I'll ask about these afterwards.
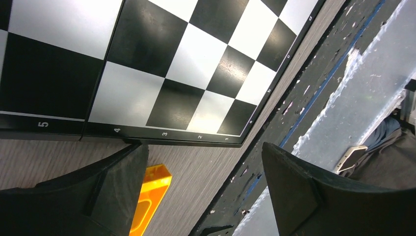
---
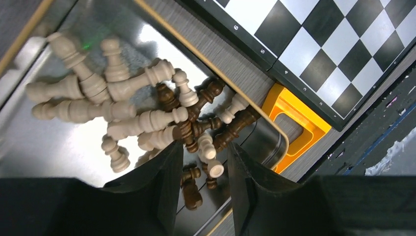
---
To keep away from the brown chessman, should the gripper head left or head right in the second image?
right

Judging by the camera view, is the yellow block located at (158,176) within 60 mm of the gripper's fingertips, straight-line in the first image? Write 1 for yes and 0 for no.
1

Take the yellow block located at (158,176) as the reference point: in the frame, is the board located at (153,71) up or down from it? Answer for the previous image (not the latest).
up

